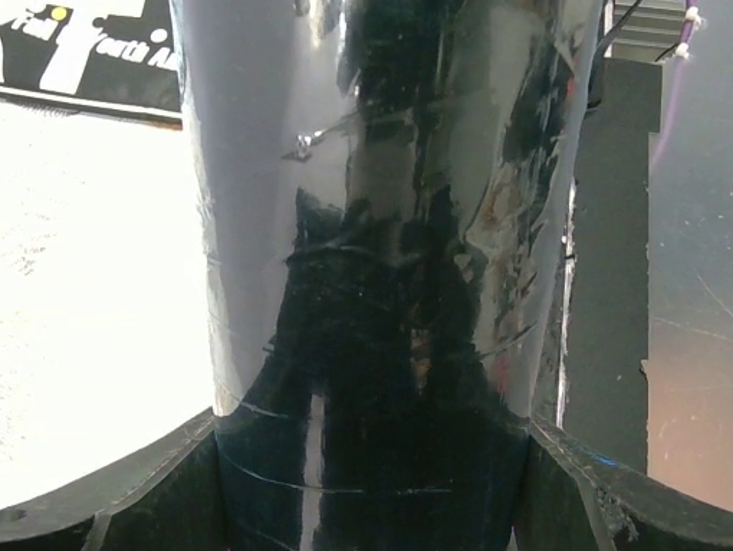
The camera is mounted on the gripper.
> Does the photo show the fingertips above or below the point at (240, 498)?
above
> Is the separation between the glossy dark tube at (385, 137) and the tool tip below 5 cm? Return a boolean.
false
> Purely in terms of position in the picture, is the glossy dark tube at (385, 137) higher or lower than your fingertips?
higher
